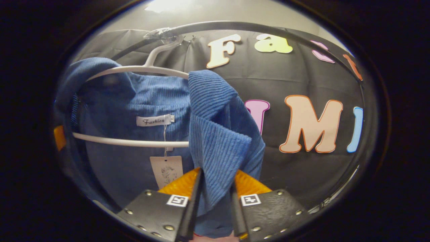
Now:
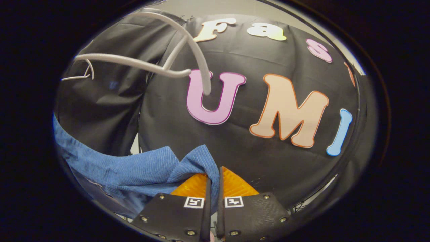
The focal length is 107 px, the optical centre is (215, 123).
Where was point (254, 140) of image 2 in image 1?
[284, 156]
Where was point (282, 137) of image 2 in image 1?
[307, 149]
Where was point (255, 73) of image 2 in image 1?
[275, 95]
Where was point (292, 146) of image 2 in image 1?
[317, 153]
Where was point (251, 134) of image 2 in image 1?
[281, 152]
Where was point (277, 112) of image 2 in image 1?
[301, 129]
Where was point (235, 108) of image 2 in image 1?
[264, 133]
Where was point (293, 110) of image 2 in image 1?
[314, 124]
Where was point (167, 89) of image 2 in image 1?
hidden
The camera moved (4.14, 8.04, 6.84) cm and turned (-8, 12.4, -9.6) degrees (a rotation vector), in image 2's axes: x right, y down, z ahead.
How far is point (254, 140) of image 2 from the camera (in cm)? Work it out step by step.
In image 1: (284, 156)
Lens distortion: too large to triangulate
Estimated depth: about 43.2 cm
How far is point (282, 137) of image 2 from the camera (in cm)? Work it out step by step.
In image 1: (307, 149)
Lens distortion: too large to triangulate
Estimated depth: about 39.3 cm
